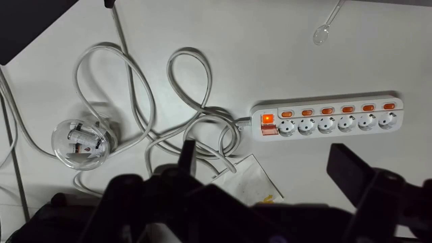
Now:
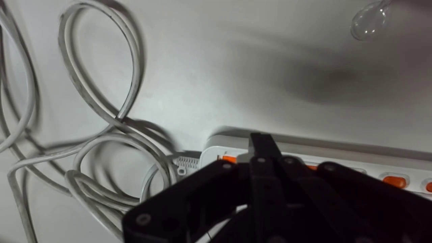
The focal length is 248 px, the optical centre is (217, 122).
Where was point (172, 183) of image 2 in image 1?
[237, 135]
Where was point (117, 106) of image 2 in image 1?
[199, 102]
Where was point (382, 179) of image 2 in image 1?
[341, 109]
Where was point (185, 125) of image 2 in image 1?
[237, 104]
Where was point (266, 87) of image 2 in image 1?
[277, 76]
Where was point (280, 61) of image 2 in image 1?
[282, 62]
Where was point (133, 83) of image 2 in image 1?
[208, 87]
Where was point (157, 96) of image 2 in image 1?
[220, 92]
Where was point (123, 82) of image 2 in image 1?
[201, 88]
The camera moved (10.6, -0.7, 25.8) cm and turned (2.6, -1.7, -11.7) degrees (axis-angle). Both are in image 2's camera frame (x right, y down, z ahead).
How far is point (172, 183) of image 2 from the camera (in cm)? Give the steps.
Same point in image 1: (237, 135)
Lens distortion: small
Without the rotation = (237, 135) rotated by (-2.6, 1.7, 11.7) degrees = (240, 151)
Disparity in x = 240 - 172 = 68 px
Pixels from centre = 240 - 217 = 23 px
Depth = (focal length * move right - pixels from centre * move ahead) / disparity = (248 * 10.6 - 23 * 25.8) / 68 = (2628.8 - 593.4) / 68 = 2035.4 / 68 = 29.9 cm
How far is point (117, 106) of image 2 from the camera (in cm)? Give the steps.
Same point in image 1: (199, 102)
Lens distortion: small
Without the rotation = (199, 102) rotated by (-2.6, 1.7, 11.7) degrees = (210, 111)
Disparity in x = 210 - 117 = 93 px
Pixels from centre = 210 - 217 = -7 px
Depth = (focal length * move right - pixels from centre * move ahead) / disparity = (248 * 10.6 - (-7) * 25.8) / 93 = (2628.8 - (-180.6)) / 93 = 2809.4 / 93 = 30.2 cm
